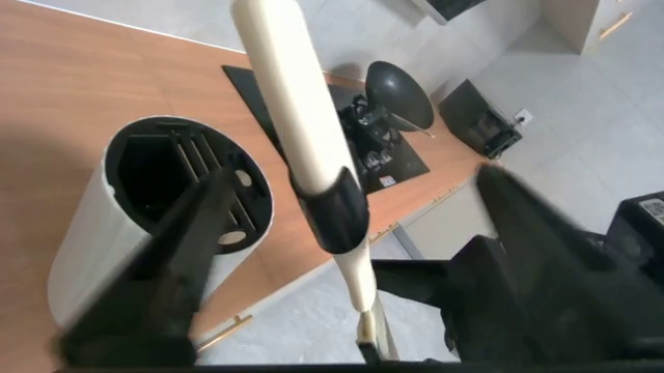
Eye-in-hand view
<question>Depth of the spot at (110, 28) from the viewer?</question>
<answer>59.0 centimeters</answer>
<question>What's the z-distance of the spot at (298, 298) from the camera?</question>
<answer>156.5 centimeters</answer>
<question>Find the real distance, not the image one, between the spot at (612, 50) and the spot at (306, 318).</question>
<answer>178.2 centimeters</answer>
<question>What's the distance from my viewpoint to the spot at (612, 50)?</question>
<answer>140.7 centimeters</answer>
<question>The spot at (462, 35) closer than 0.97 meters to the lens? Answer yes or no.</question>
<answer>No</answer>
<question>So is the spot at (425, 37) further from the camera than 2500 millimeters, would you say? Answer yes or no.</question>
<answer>No</answer>
